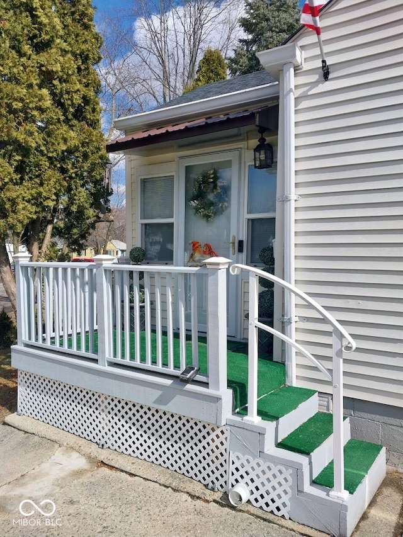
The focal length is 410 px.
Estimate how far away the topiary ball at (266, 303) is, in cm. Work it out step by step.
Edge pixels: (266, 289), (266, 318)
Real span ~ 28.7 cm
Apparent span = 318 - 289 = 29 px
Depth = focal length * real span / apparent span = 410 * 28.7 / 29 = 405.8 cm
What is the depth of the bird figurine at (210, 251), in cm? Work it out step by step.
Edge pixels: (207, 243), (207, 258)
Real span ~ 19.6 cm
Apparent span = 258 - 243 = 15 px
Depth = focal length * real span / apparent span = 410 * 19.6 / 15 = 535.7 cm
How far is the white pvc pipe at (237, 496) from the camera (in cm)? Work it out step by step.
Edge pixels: (238, 482), (238, 507)
Real span ~ 16.0 cm
Apparent span = 507 - 482 = 25 px
Depth = focal length * real span / apparent span = 410 * 16.0 / 25 = 262.4 cm
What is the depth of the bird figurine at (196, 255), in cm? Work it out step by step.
Edge pixels: (197, 240), (193, 266)
Real span ~ 32.4 cm
Apparent span = sqrt((197 - 193)**2 + (266 - 240)**2) = 26 px
Depth = focal length * real span / apparent span = 410 * 32.4 / 26 = 510.9 cm
